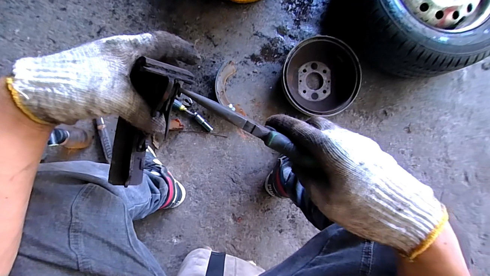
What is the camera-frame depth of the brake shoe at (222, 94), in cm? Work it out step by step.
Edges: (229, 60), (241, 114)
Physical size across the line of sight ≈ 18.3 cm
Apparent size = sqrt((241 - 229)^2 + (114 - 60)^2) = 55 px
Focal length ≈ 210 px
Distance from the camera = focal length * physical size / apparent size = 210 * 18.3 / 55 = 69.9 cm
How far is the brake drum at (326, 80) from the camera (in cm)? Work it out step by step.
Edges: (320, 35), (320, 116)
Physical size across the line of sight ≈ 27.1 cm
Apparent size = 116 - 35 = 81 px
Distance from the camera = focal length * physical size / apparent size = 210 * 27.1 / 81 = 70.3 cm
